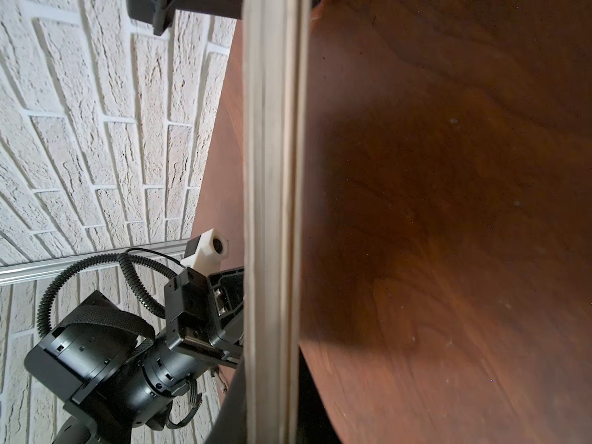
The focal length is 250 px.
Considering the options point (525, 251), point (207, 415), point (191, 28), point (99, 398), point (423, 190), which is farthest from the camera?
point (207, 415)

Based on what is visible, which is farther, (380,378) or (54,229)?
(54,229)

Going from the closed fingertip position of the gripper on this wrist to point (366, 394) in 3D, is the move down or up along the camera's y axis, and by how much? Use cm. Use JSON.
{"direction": "down", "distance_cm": 5.6}

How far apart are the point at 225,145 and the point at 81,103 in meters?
0.213

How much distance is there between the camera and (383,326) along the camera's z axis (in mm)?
151

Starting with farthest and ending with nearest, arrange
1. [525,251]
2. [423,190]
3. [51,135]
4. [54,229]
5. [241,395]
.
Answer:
[54,229] > [51,135] > [423,190] > [525,251] > [241,395]

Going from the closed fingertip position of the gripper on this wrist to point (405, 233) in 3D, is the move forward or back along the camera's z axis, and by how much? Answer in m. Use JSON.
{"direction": "forward", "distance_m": 0.037}

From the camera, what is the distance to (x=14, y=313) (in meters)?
0.554

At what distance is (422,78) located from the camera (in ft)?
0.383

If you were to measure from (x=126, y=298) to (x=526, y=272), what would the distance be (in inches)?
32.71

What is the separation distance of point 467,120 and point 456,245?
48mm

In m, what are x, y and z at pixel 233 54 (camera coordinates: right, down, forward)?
(-0.077, -0.189, 0.293)

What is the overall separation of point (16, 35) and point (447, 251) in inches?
17.47

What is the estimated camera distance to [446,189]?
0.115 m

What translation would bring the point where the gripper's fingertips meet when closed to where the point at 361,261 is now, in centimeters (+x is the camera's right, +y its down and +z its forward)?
(4.8, -2.7, 6.4)

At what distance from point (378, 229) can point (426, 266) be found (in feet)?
0.101

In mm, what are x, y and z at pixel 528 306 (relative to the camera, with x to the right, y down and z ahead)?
(82, 28, 97)

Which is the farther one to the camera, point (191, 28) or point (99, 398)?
point (191, 28)

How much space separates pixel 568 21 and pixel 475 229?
6.5cm

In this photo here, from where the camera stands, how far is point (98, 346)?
0.686 ft

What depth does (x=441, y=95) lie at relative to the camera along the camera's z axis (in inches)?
4.39

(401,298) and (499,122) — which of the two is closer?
(499,122)

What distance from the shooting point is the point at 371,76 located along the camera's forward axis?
138 mm

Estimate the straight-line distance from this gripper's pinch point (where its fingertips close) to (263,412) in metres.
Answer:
0.040

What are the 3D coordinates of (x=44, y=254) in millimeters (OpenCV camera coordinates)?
(-647, 78, 586)

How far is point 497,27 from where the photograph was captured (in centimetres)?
9.4

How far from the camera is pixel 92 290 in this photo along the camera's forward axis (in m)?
0.642
